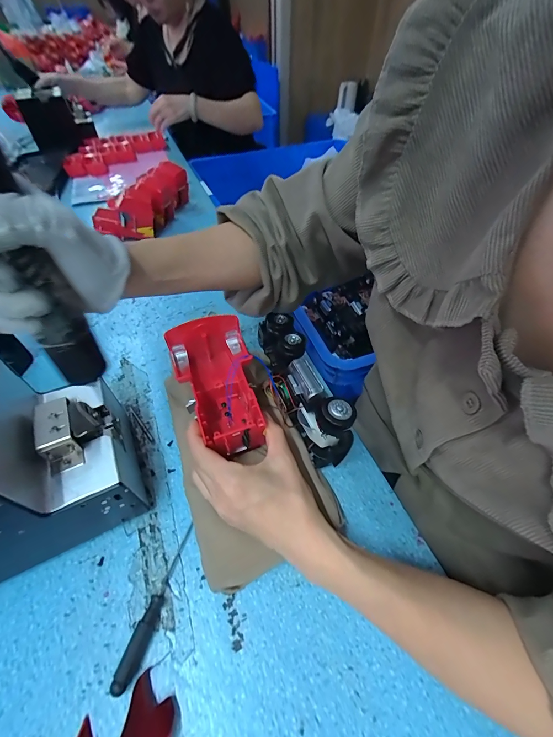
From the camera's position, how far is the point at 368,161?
0.663ft

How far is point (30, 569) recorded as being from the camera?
276 millimetres

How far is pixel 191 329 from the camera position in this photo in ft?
0.995

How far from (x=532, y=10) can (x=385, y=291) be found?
0.485 ft

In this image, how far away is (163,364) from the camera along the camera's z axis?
43.0 cm

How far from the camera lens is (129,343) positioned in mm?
454

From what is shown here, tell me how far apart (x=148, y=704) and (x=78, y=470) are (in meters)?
0.178

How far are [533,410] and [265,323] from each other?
292 millimetres

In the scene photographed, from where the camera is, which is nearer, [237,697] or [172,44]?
[237,697]

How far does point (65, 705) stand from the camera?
0.225 metres

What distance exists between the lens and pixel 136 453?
13.67 inches

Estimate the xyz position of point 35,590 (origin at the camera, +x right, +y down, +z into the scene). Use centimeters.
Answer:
(-20.8, 19.2, 26.6)

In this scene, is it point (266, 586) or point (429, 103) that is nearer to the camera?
point (429, 103)

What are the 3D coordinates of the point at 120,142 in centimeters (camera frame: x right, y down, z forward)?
(-47.9, -69.5, 95.0)

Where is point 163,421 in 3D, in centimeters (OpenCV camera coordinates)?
(-13.7, 6.3, 37.2)

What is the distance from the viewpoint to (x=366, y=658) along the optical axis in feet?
0.790

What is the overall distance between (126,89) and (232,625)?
1.640 m

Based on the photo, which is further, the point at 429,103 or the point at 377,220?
the point at 377,220

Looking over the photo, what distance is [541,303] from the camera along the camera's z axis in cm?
16.8

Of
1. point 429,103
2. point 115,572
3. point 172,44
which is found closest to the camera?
point 429,103

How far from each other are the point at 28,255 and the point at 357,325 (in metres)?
0.721

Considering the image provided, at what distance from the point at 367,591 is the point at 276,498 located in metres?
0.086

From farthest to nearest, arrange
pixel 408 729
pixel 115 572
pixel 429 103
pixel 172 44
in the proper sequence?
pixel 172 44 → pixel 115 572 → pixel 408 729 → pixel 429 103
